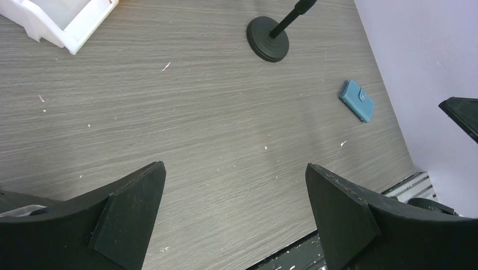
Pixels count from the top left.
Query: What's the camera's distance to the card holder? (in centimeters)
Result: 63.9 centimetres
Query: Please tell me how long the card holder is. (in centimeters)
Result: 11.5 centimetres
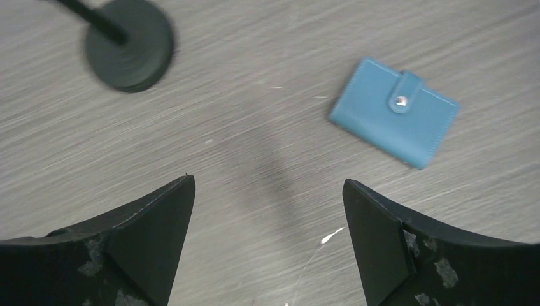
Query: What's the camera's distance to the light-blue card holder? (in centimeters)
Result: 27.0 centimetres
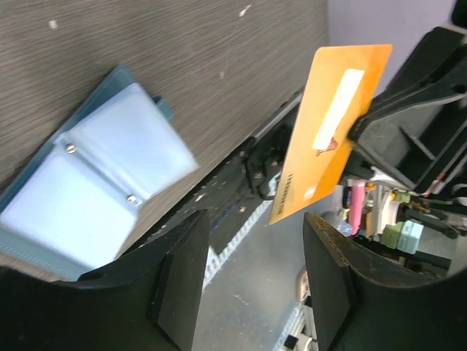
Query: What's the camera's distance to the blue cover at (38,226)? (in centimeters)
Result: 21.0 centimetres
